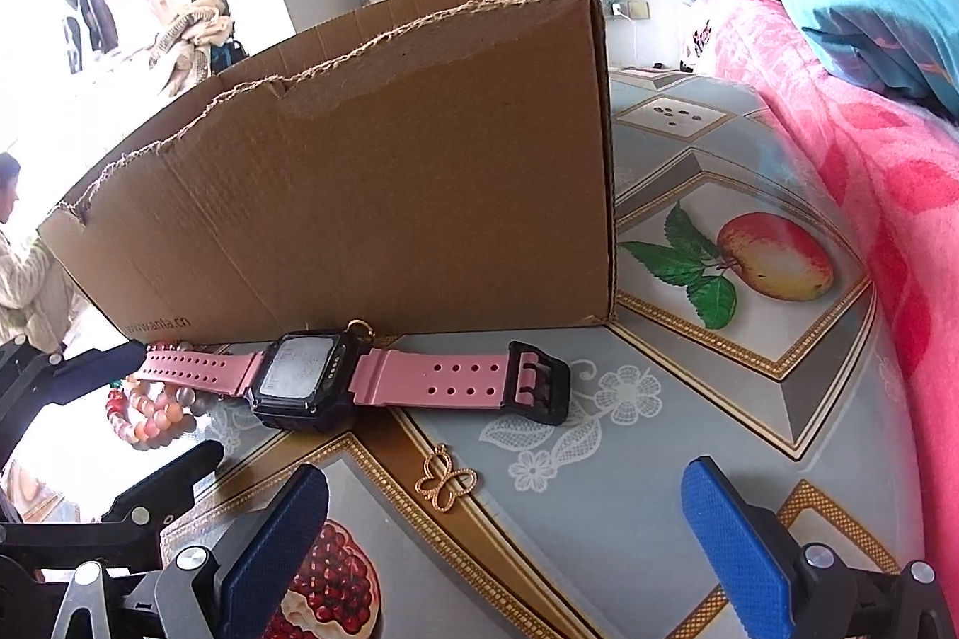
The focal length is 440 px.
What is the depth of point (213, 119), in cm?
9.3
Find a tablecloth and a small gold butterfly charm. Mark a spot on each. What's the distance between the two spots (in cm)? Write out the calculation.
Tablecloth: pixel (575, 622), depth: about 9.5 cm
Small gold butterfly charm: pixel (448, 482), depth: about 12.9 cm
Offset in the image plane: about 4.6 cm
Depth offset = 12.9 - 9.5 = 3.4 cm
Distance = sqrt(offset in the image plane^2 + depth offset^2) = sqrt(4.6^2 + 3.4^2) = 5.7 cm
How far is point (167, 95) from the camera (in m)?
1.274
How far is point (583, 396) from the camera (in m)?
0.138
